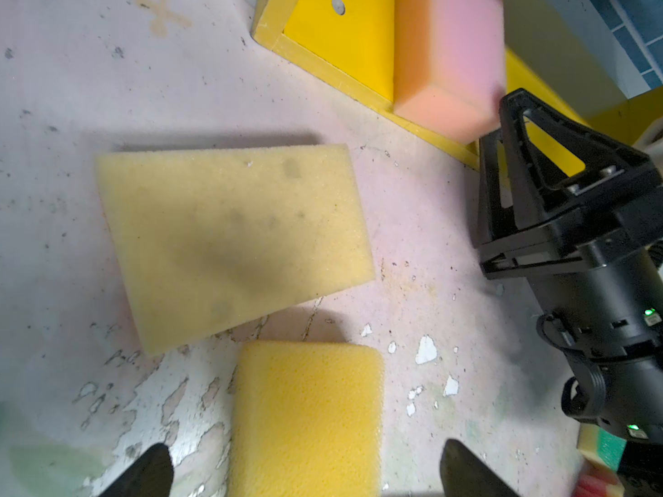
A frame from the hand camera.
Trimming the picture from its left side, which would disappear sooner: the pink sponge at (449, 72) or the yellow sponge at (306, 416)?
the yellow sponge
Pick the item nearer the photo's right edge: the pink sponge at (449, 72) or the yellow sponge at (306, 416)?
the pink sponge
